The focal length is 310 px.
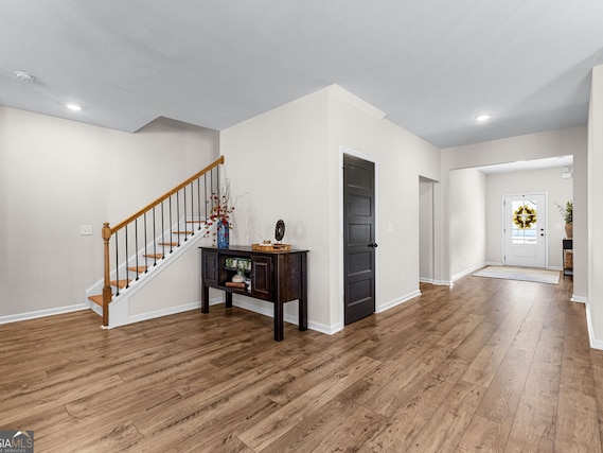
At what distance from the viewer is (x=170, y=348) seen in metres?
2.90

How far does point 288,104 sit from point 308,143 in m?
0.62

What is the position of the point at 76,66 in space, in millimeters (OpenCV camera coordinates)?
(-2017, -1438, 2785)

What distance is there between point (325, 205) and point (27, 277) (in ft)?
12.6

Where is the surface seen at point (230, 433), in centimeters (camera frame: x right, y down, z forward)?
(-39, 114, 170)

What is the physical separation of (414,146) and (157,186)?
4.17 metres

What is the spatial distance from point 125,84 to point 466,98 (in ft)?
12.2

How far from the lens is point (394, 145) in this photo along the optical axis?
14.6ft

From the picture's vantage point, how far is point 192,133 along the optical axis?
5160 millimetres

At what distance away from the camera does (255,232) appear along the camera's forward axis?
13.6 ft

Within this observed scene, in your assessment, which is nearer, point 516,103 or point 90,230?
point 516,103

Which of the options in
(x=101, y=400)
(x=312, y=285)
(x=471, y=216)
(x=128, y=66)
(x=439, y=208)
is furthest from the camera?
(x=471, y=216)

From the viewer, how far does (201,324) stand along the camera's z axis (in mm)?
3627

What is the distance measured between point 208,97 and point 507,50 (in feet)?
9.59

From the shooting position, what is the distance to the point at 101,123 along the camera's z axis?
4.27 meters

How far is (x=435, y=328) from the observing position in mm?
3410

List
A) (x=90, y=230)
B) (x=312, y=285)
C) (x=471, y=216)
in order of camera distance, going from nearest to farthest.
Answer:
(x=312, y=285), (x=90, y=230), (x=471, y=216)

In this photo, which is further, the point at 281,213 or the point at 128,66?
the point at 281,213

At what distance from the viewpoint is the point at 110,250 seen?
4.52 metres

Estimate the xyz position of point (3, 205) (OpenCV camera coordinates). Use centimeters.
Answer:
(-356, -25, 372)

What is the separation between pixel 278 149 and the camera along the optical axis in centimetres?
380

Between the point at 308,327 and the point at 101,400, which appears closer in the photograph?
the point at 101,400

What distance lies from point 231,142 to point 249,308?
238 cm
